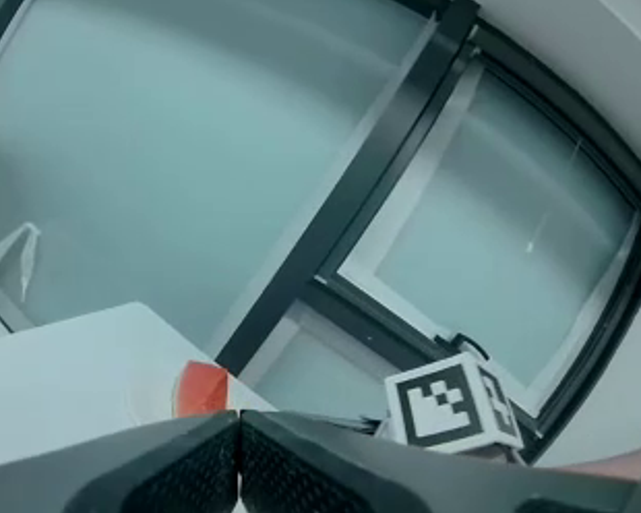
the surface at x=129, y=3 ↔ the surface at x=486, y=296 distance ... 1466 mm
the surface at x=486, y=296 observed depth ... 846 mm
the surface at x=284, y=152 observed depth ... 803 mm
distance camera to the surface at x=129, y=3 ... 759 mm
